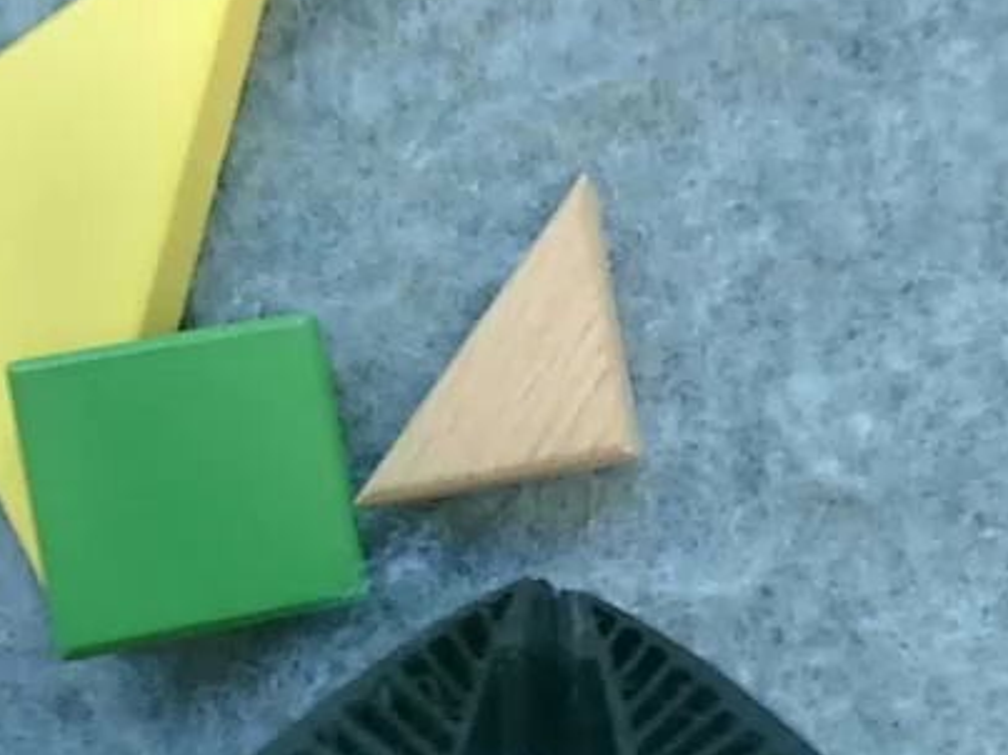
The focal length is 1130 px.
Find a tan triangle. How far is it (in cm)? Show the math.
Location: (529, 401)
Edge pixels: (467, 337), (636, 454)
Apparent size = √((636 − 467)² + (454 − 337)²) = 206 px
Actual size ≈ 2.5 cm
Depth = focal length × actual size / apparent size = 1130 × 2.5 / 206 = 13.7 cm
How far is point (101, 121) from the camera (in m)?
0.145
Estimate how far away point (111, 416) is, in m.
0.132
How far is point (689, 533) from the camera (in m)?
0.137
